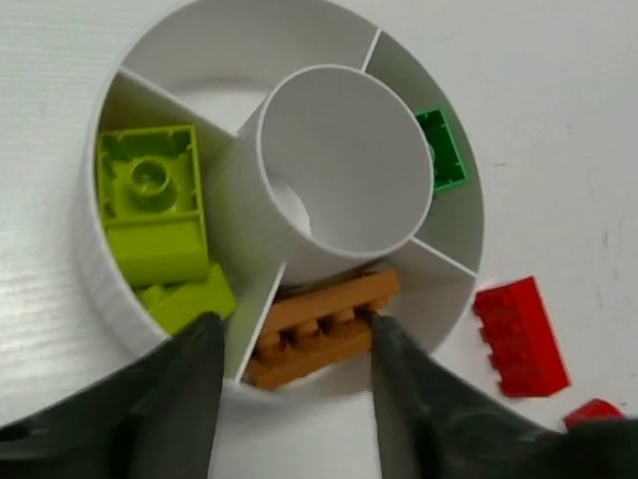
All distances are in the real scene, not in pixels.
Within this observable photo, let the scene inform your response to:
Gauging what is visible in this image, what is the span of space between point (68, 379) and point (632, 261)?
367 mm

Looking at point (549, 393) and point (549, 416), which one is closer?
point (549, 393)

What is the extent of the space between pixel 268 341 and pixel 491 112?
0.25 m

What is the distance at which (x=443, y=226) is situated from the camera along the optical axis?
0.25 m

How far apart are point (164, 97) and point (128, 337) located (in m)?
0.08

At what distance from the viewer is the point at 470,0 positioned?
40.2 centimetres

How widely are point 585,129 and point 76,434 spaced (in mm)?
426

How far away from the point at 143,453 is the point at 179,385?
0.02m

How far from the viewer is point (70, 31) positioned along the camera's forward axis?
27.7cm

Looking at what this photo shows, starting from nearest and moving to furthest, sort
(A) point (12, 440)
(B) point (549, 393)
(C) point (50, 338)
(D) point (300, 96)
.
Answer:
(A) point (12, 440) → (D) point (300, 96) → (C) point (50, 338) → (B) point (549, 393)

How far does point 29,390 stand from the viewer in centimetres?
23.5

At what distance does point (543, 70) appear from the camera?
1.372 ft

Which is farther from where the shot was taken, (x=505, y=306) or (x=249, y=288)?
(x=505, y=306)

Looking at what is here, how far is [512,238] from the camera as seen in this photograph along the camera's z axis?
0.37 meters

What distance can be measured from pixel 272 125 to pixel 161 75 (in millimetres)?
47

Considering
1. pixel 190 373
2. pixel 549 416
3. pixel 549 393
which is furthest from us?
pixel 549 416

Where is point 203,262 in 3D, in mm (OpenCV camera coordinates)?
(-37, 8, 191)

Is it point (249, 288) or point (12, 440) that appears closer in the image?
point (12, 440)

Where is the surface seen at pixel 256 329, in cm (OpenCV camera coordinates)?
(-1.9, 2.8, 18.2)

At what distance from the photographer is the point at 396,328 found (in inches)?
5.18

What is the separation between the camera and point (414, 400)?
89mm

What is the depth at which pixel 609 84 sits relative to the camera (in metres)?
0.45

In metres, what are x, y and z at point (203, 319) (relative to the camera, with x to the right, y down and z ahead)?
(-0.027, 0.019, 0.139)
